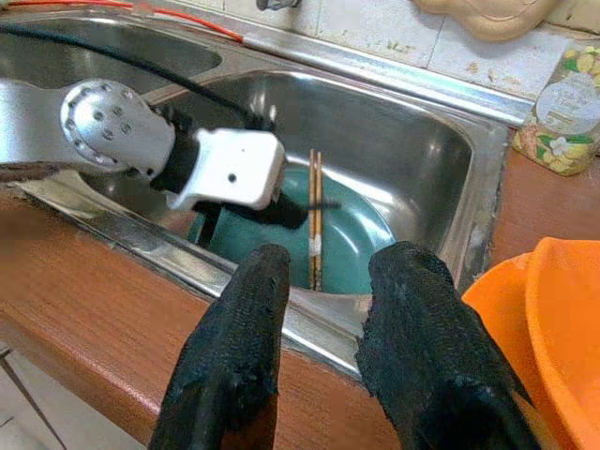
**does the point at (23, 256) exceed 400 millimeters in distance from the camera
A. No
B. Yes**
A.

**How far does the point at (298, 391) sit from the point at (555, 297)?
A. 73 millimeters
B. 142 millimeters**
B.

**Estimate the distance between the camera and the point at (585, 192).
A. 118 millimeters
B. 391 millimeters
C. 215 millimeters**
B.

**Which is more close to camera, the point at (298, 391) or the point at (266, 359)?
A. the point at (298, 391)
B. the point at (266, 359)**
B.

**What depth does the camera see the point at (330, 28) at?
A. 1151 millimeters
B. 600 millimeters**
B.

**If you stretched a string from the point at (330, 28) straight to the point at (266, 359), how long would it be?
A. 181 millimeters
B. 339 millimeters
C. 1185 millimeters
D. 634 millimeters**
D.

